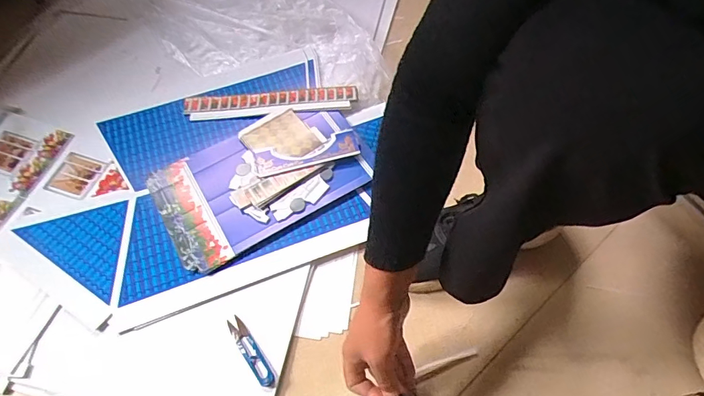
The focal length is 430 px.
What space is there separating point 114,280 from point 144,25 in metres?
0.550

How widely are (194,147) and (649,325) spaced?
72.1 centimetres

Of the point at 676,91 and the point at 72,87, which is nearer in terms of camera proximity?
the point at 676,91

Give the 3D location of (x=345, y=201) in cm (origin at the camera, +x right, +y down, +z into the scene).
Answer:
(-1.0, 0.6, 65.7)

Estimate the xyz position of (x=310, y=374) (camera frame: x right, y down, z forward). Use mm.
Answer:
(-53, 224, 544)

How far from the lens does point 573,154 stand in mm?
222

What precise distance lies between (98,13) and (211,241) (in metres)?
0.611

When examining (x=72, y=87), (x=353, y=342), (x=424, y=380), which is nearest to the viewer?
(x=353, y=342)

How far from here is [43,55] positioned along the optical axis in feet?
2.709

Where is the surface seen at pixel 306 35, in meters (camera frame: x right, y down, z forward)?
(-0.088, -0.315, 0.833)

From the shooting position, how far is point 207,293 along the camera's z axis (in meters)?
0.590

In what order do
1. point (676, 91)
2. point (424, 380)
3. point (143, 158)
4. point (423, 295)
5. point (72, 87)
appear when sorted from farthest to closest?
point (72, 87)
point (143, 158)
point (423, 295)
point (424, 380)
point (676, 91)

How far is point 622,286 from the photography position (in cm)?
59.2

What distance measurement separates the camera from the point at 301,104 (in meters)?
0.742

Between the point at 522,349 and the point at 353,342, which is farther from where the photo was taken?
the point at 522,349

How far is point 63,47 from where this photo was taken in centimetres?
85.8

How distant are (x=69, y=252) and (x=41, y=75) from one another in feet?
1.242

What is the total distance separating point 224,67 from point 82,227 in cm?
37.3

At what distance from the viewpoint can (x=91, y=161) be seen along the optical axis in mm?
713

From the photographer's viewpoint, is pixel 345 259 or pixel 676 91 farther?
pixel 345 259

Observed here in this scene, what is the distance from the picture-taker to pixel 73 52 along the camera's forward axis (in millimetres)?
866

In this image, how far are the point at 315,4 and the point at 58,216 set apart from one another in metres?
0.581

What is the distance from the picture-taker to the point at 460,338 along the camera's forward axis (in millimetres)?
563
